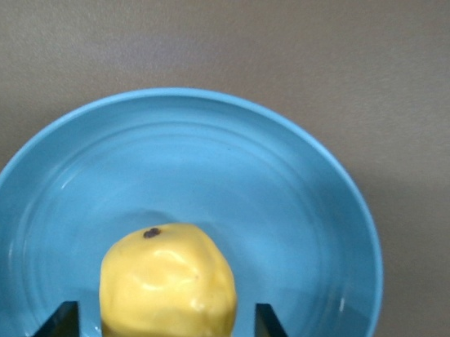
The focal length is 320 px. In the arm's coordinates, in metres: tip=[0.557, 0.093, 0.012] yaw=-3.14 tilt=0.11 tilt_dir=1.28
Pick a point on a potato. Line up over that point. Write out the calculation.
Potato: pixel (168, 307)
Going straight down, the gripper lands at: (169, 312)
Error right in the image ≈ 0.003 m
Error up in the image ≈ 0.024 m
Image right, in the arm's axes = (cos(yaw), sin(yaw)) = (cos(-3.14), sin(-3.14)) = (-1.000, -0.002)
Image up, in the arm's axes = (-sin(yaw), cos(yaw)) = (0.002, -1.000)
Move = error right × image right + error up × image up = 0.003 × (-1.000, -0.002) + 0.024 × (0.002, -1.000) = (-0.003, -0.024) m
New position = tip + move = (0.557, 0.093) + (-0.003, -0.024) = (0.554, 0.069) m
Length of the move = √((-0.003)² + (-0.024)²) = 0.024 m
Lined up before the move (within 0.02 m)? 0.024 ≥ 0.02, so no
